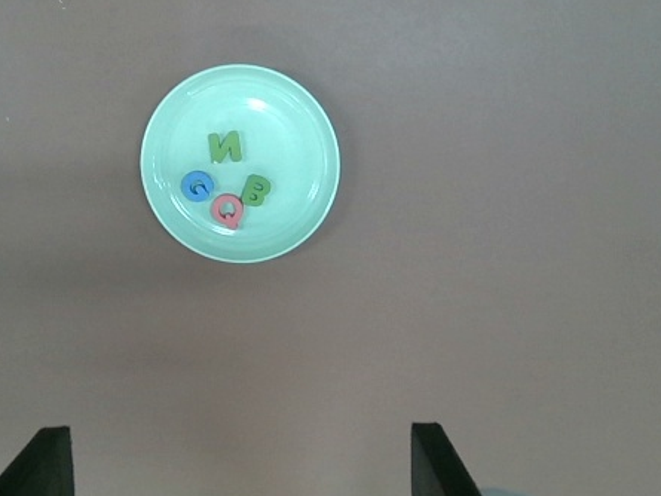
- How far back from the lens is the point at column 431, row 192? Round it.
- The estimated depth of the point at column 431, row 192 from the camera is 24 inches.
- How far off is the point at column 110, row 113 from whoever took this picture? Round it.
- The range from the camera to the point at column 110, row 113 is 22 inches.
- Camera distance of the point at column 104, row 28? Round it.
- The camera's distance to the point at column 104, row 28 comes out to 21 inches.
